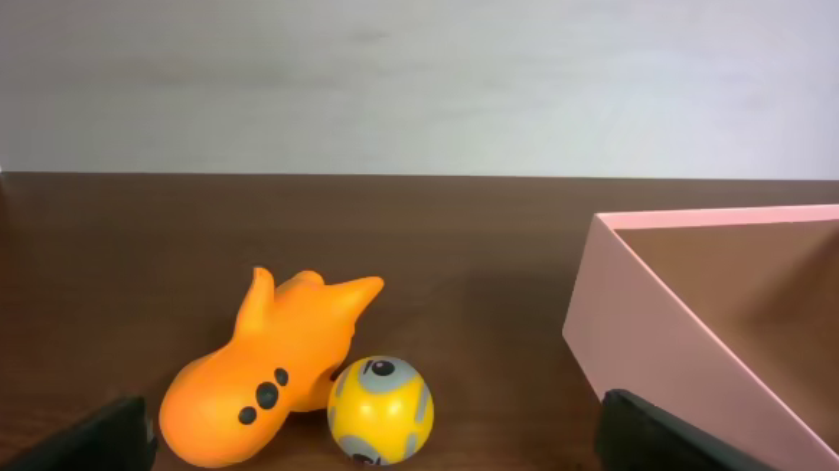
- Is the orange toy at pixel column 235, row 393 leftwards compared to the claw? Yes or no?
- Yes.
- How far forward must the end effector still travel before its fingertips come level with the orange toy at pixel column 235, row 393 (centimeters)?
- Estimated 11.1 centimeters.
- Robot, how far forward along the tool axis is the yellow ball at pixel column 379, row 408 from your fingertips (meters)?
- About 0.105 meters, forward only.
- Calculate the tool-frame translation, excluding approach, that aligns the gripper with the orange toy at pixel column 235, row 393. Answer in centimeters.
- Move the gripper 7.3 centimeters left and 9.8 centimeters down.
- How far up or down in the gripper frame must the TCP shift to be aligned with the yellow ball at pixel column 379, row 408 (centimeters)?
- It's 10.2 centimeters down in the gripper's frame.
